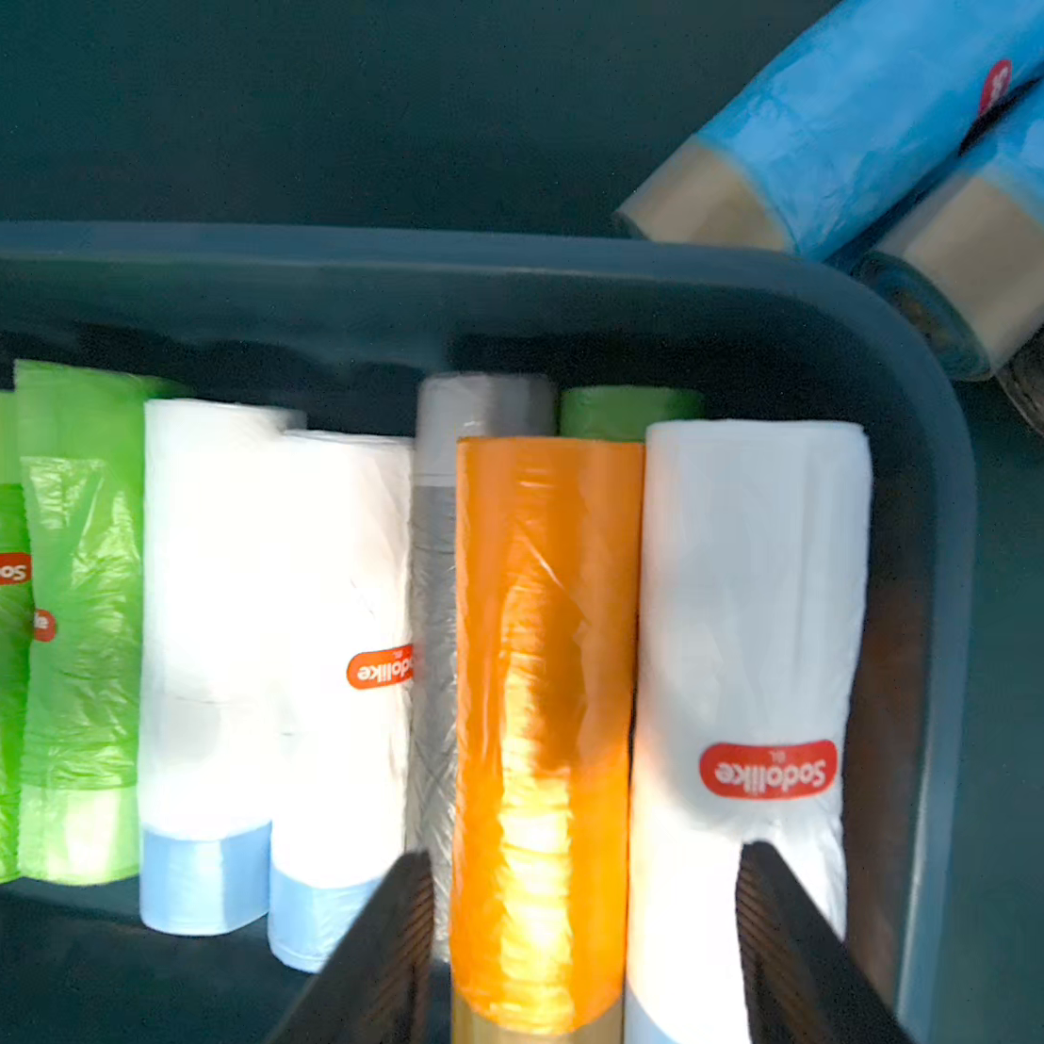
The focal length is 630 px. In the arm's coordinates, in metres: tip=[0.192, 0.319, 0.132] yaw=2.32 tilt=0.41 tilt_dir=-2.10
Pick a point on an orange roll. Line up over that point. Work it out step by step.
Orange roll: at (544, 686)
Where the gripper would land: (607, 777)
Error right in the picture ~ -0.013 m
Error up in the picture ~ 0.018 m
Picture right, in the arm's axes = (cos(yaw), sin(yaw)) = (cos(2.32), sin(2.32)) = (-0.681, 0.732)
Picture up, in the arm's axes = (-sin(yaw), cos(yaw)) = (-0.732, -0.681)
Move = error right * picture right + error up * picture up = -0.013 * (-0.681, 0.732) + 0.018 * (-0.732, -0.681) = (-0.004, -0.022) m
Goal = tip + move = (0.192, 0.319) + (-0.004, -0.022) = (0.188, 0.297) m
Distance to move = sqrt((-0.004)**2 + (-0.022)**2) = 0.022 m
Lined up before moving (within 0.02 m)? 0.022 >= 0.02, so no
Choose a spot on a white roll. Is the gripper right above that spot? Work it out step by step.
White roll: at (743, 606)
Where the gripper would land: (607, 777)
Error right in the picture ~ 0.027 m
Error up in the picture ~ 0.036 m
Picture right, in the arm's axes = (cos(yaw), sin(yaw)) = (cos(2.32), sin(2.32)) = (-0.681, 0.732)
Picture up, in the arm's axes = (-sin(yaw), cos(yaw)) = (-0.732, -0.681)
Move = error right * picture right + error up * picture up = 0.027 * (-0.681, 0.732) + 0.036 * (-0.732, -0.681) = (-0.045, -0.005) m
Goal = tip + move = (0.192, 0.319) + (-0.045, -0.005) = (0.147, 0.314) m
Distance to move = sqrt((-0.045)**2 + (-0.005)**2) = 0.045 m
Lined up (within 0.02 m)? 0.045 >= 0.02, so no
